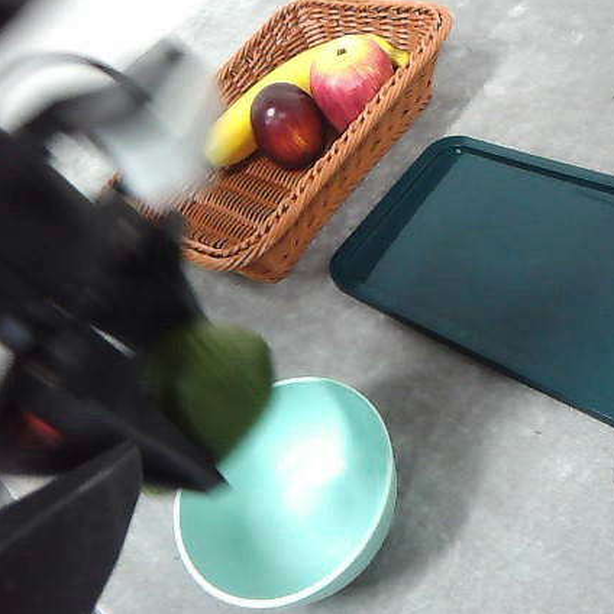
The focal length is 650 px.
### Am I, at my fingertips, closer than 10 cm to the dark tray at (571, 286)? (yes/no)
no

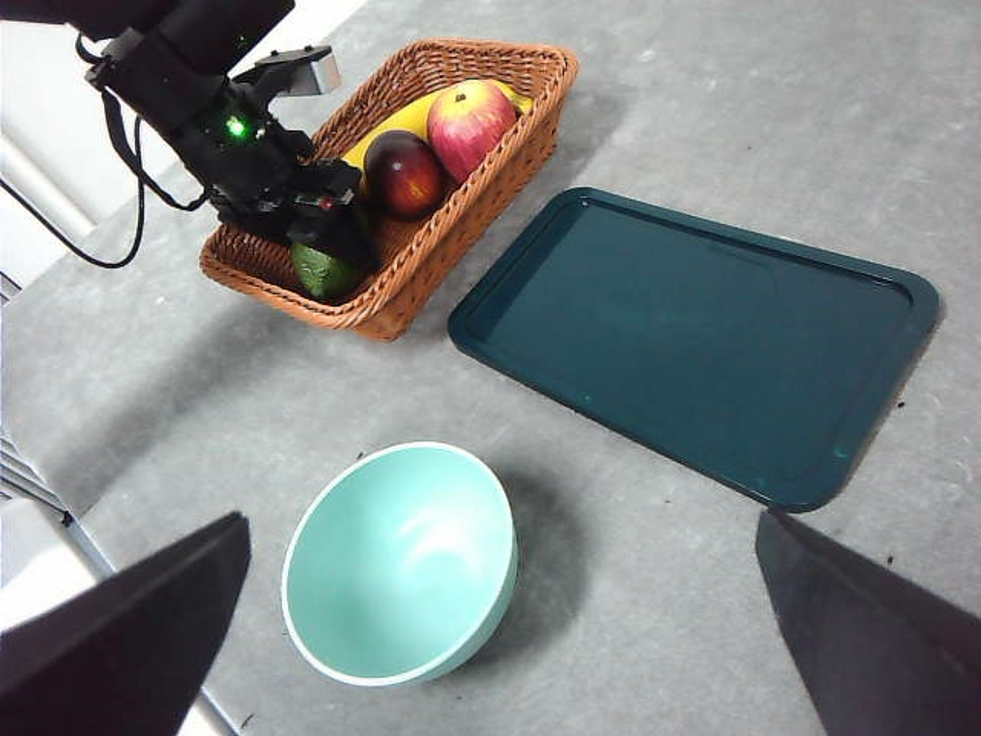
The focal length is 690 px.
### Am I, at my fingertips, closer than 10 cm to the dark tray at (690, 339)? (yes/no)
no

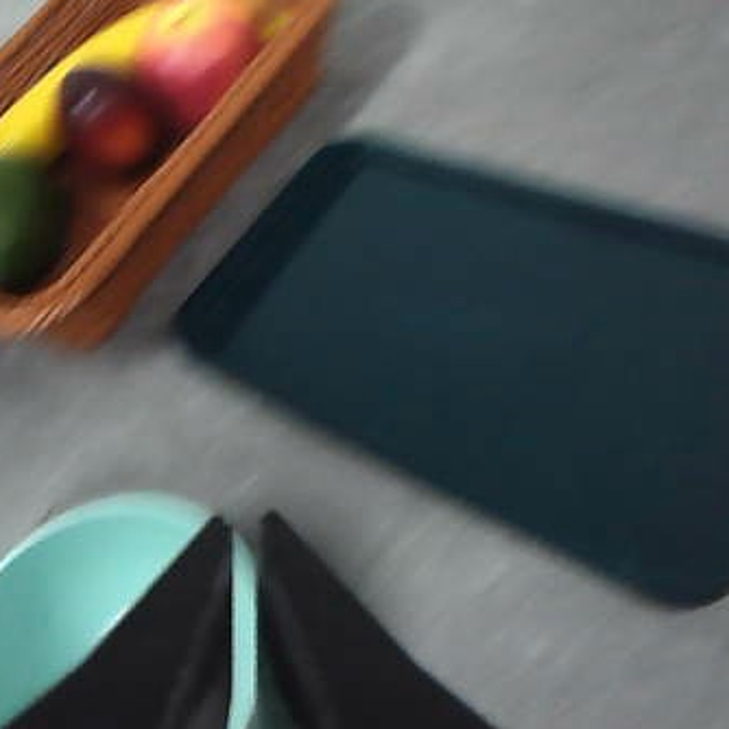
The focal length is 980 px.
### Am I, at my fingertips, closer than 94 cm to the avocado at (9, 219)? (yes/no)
yes

